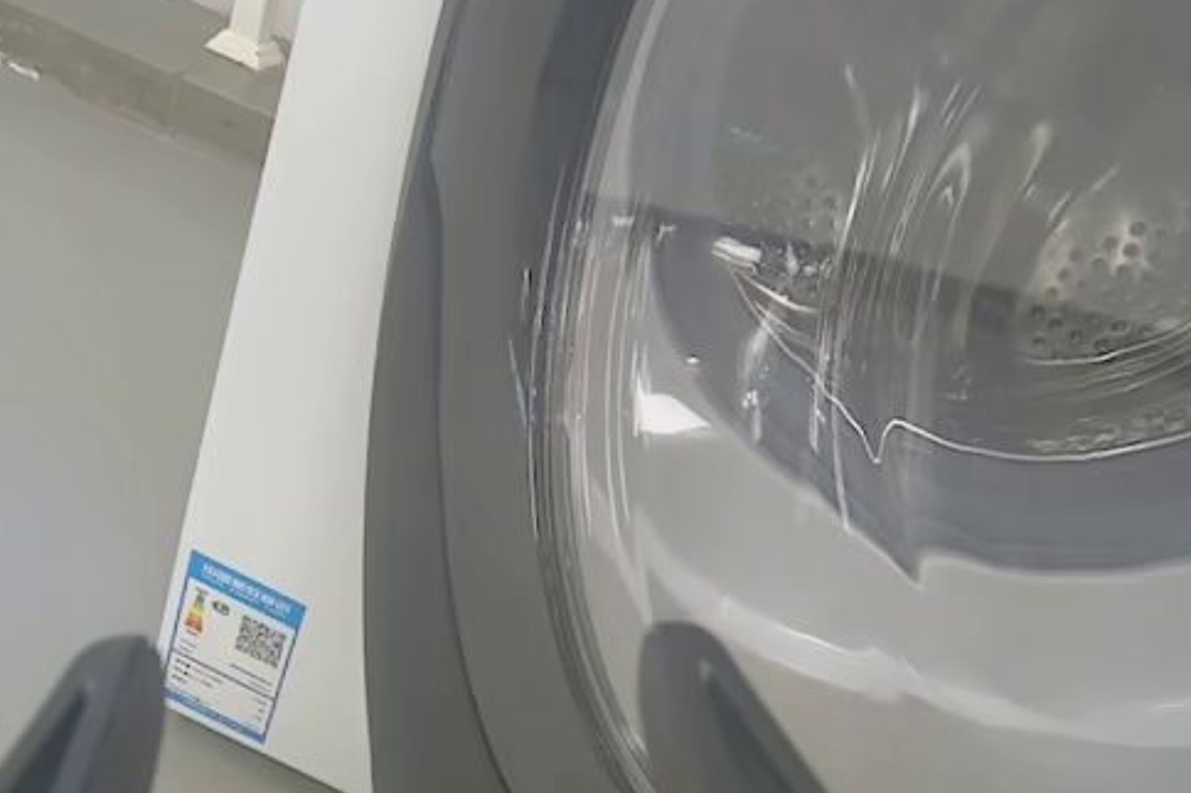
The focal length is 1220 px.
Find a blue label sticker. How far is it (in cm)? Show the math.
Position in the image: (237, 644)
Edge pixels: (169, 631), (289, 668)
Size in pixels = √((289 - 169)² + (668 - 631)²) = 126 px
Real size ≈ 6.4 cm
Depth = focal length × real size / size in pixels = 1220 × 6.4 / 126 = 62.0 cm
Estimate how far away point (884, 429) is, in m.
0.485
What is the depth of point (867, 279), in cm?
47.1
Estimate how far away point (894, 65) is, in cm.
43.3
